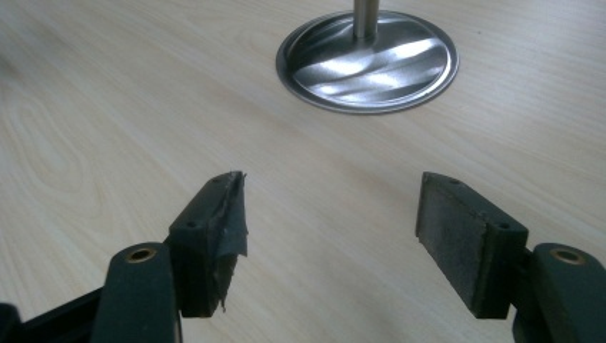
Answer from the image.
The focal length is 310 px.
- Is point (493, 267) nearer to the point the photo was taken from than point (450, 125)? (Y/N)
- Y
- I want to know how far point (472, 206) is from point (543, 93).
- 0.198 m
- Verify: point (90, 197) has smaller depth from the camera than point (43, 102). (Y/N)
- Y
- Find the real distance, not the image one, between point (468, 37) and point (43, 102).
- 0.366 m
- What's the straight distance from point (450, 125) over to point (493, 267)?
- 0.157 m
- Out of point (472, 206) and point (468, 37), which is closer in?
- point (472, 206)
